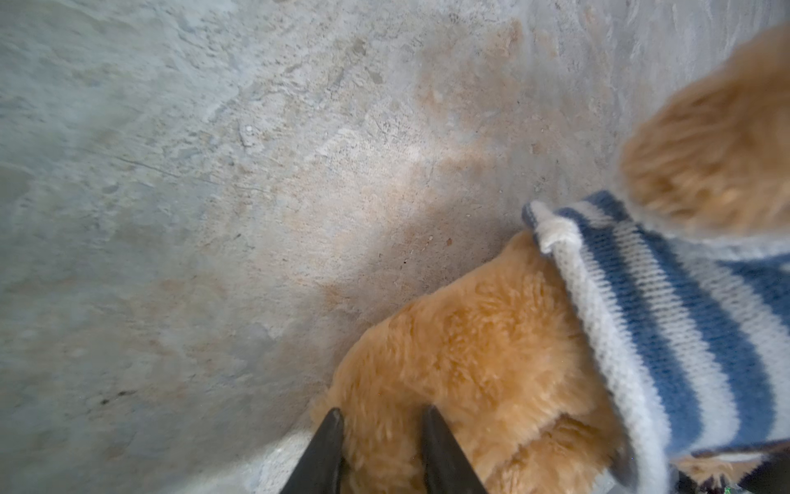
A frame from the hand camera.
Q1. Vertical misalignment, gripper frame, to the blue-and-white striped shirt at column 663, row 320: how much and which way, in m? No need to be exact.
A1. Up 0.04 m.

Q2. Does the end effector need a leftward or rightward shift to align with the blue-and-white striped shirt at column 663, row 320?
A2. Right.

